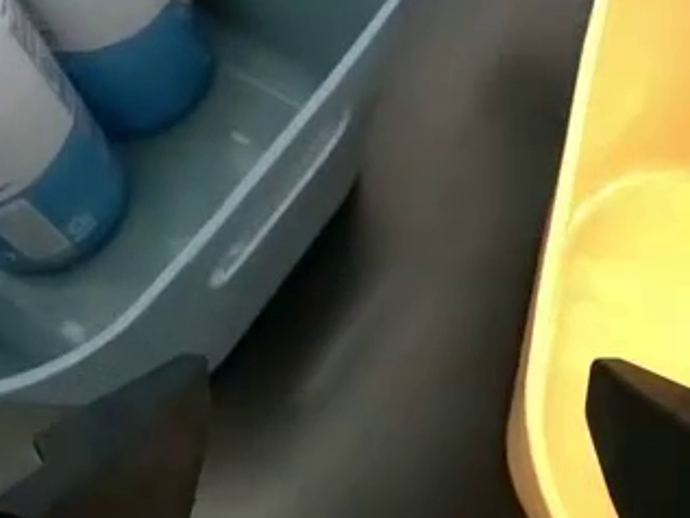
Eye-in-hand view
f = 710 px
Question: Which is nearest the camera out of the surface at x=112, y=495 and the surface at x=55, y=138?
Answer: the surface at x=112, y=495

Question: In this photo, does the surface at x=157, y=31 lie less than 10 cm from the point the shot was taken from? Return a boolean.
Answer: false

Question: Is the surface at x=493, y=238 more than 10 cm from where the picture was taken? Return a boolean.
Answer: true

